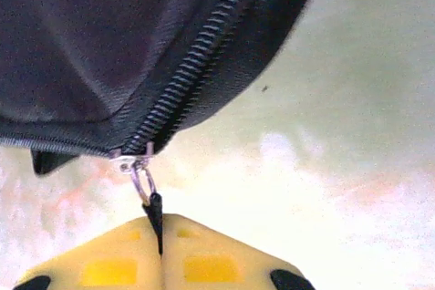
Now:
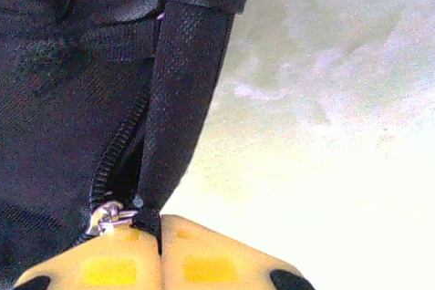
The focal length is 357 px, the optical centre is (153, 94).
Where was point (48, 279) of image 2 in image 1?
on the gripper
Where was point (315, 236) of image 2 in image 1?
out of view
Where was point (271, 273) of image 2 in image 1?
on the gripper
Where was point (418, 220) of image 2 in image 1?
out of view
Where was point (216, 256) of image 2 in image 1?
on the gripper
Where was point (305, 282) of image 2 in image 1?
on the gripper
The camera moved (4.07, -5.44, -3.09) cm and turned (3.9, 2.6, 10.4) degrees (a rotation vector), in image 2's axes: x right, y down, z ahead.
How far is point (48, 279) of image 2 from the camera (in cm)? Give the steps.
Match in image 1: it moves with the camera, so can't triangulate
Estimated depth ≈ 6.3 cm
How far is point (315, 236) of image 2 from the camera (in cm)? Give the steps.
Match in image 1: out of view, so can't triangulate
Estimated depth ≈ 14.4 cm
